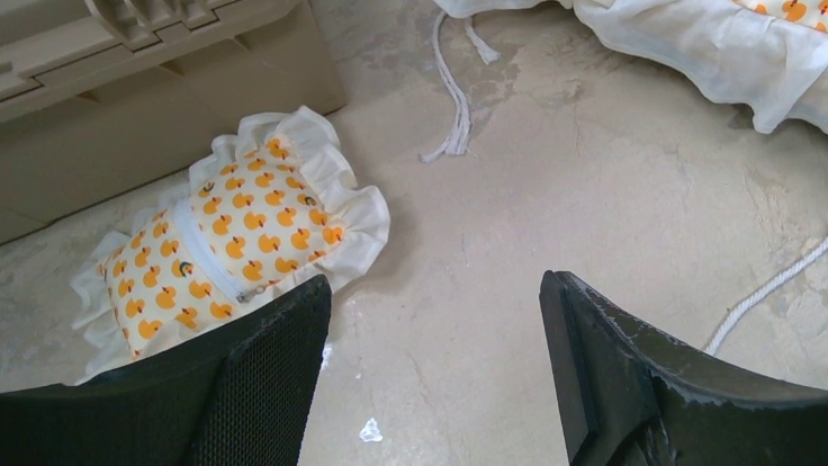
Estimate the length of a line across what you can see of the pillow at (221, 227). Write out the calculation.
Real size ≈ 26.6 cm
Endpoints: (73, 280), (355, 181)
Size in the image = √((355 − 73)² + (280 − 181)²) = 299 px
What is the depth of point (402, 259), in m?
0.417
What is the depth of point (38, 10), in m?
0.287
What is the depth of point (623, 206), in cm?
41.8
